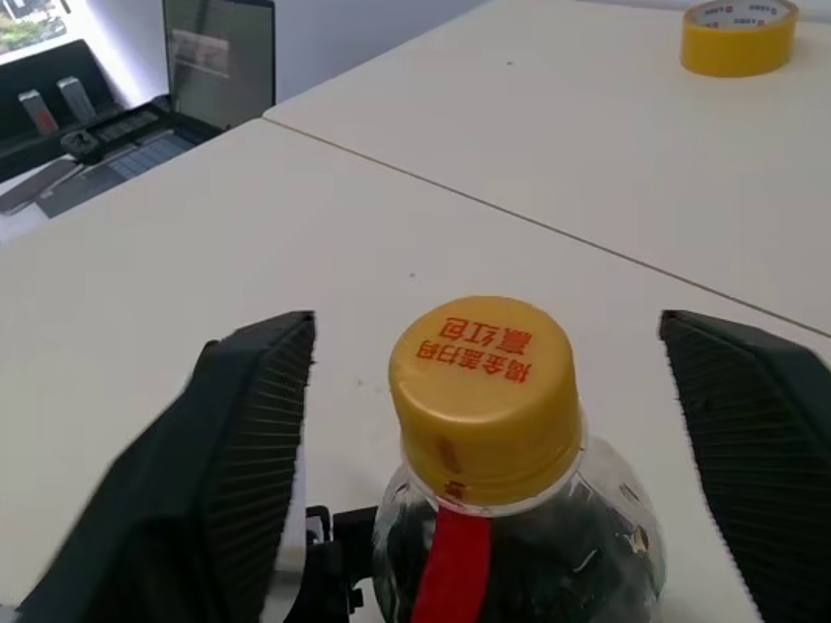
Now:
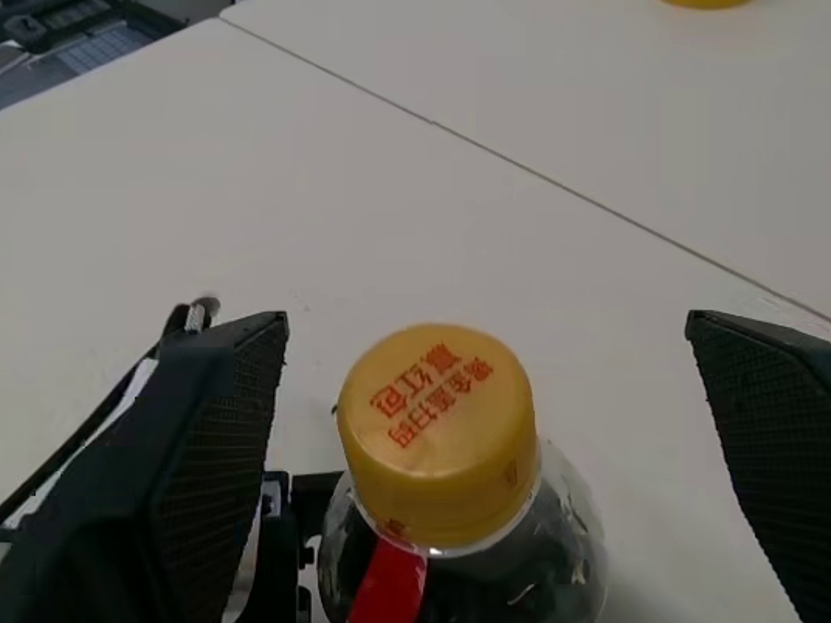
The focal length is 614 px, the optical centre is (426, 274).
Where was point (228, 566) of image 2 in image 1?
on the gripper
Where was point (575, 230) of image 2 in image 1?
[637, 296]
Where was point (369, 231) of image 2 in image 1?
[423, 310]
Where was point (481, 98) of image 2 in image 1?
[523, 174]
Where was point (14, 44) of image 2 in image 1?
[69, 157]
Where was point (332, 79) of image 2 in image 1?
[374, 166]
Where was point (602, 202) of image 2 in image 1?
[661, 267]
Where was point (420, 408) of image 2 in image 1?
moved
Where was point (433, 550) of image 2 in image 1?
moved
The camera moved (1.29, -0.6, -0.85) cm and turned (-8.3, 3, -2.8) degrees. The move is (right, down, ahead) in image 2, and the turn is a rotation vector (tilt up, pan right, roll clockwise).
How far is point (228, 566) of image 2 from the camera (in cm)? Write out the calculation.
Match in image 1: it moves with the camera, so can't triangulate
Estimated depth ≈ 7.5 cm
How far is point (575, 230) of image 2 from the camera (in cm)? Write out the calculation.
Match in image 1: (637, 296)
Lens distortion: small
With the camera's turn undone = (637, 296) rotated by (8.3, -3, 2.8) degrees = (603, 217)
Parallax in x = 603 - 575 = 28 px
Pixels from centre = 603 - 426 = 177 px
Depth = (focal length · move right - pixels from centre · move ahead) / parallax = (614 · 1.29 - 177 · (-0.85)) / 28 = (792.06 - (-150.45)) / 28 = 942.51 / 28 = 33.7 cm
